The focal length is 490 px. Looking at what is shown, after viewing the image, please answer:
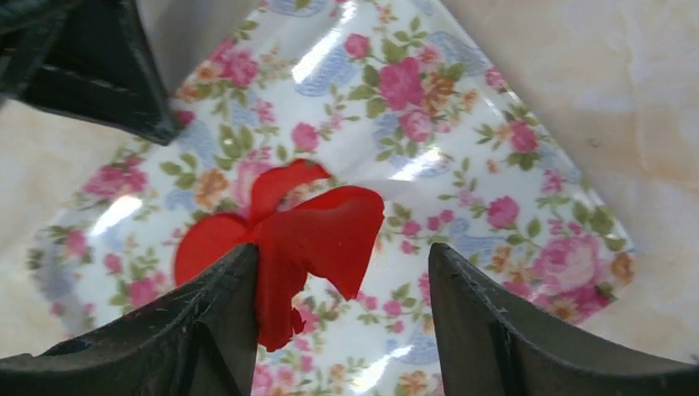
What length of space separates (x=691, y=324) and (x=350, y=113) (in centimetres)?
18.3

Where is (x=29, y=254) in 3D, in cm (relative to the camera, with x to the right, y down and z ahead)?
(-20.0, 3.5, 30.5)

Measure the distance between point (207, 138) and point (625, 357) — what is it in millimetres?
244

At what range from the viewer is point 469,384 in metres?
0.098

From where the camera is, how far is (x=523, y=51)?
8.66 inches

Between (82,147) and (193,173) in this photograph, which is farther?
(82,147)

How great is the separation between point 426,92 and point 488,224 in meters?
0.070

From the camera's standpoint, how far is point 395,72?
237mm

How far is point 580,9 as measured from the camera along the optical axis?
0.211 meters

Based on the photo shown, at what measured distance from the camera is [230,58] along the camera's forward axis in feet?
0.849

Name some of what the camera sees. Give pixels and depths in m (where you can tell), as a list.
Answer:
- strip [319, 239]
- tray [465, 104]: 0.229 m

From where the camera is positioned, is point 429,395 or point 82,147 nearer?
point 429,395

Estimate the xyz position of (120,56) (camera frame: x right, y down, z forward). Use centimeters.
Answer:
(-10.8, -6.7, 22.9)

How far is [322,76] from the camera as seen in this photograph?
24.8cm

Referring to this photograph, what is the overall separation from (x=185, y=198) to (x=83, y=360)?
226 millimetres

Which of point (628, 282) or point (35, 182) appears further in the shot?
point (35, 182)

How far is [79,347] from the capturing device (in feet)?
0.242

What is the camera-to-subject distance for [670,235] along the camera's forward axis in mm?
209
